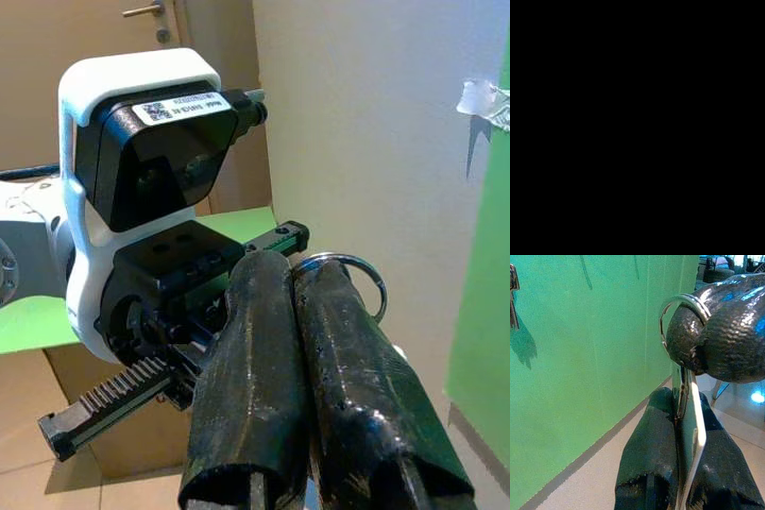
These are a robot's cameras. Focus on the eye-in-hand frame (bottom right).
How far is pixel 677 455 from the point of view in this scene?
6.4 centimetres

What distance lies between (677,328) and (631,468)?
4.2 cm

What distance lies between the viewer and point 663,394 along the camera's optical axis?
0.088 metres

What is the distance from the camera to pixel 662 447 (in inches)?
2.46

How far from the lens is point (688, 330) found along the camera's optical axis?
60mm

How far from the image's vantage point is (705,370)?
0.059 meters

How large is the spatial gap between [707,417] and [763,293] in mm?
39

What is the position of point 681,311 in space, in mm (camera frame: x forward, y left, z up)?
(64, -13, 21)

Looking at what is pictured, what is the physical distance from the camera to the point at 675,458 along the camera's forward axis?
0.201ft

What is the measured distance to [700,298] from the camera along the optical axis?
0.060m

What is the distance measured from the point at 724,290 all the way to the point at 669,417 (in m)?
0.043

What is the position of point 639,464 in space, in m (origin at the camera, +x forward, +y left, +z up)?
(0.060, -0.001, -0.023)

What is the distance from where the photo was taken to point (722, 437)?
2.54 inches

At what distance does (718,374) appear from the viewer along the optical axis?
5.7 cm

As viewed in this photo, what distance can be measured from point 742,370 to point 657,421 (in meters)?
0.031

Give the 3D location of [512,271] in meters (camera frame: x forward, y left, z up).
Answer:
(0.172, 0.095, 0.085)
